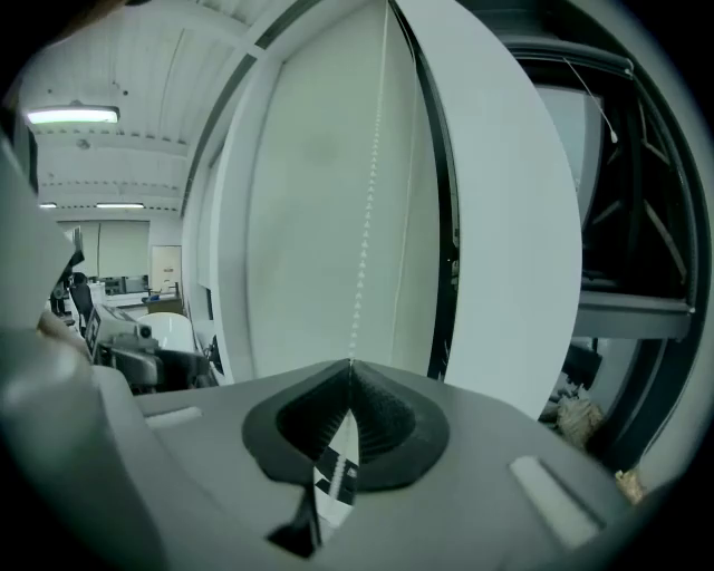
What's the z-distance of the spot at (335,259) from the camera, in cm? The camera sees the spot at (335,259) at a depth of 31.5 cm.
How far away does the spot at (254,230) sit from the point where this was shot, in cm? The distance from the camera to the spot at (254,230) is 54.5 cm.
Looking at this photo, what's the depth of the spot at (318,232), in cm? The spot at (318,232) lies at roughly 34.0 cm from the camera.
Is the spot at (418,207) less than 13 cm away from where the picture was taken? no
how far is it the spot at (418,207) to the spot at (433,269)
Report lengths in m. A string stretched from the spot at (418,207) to the spot at (433,269) would measure 0.094 m.
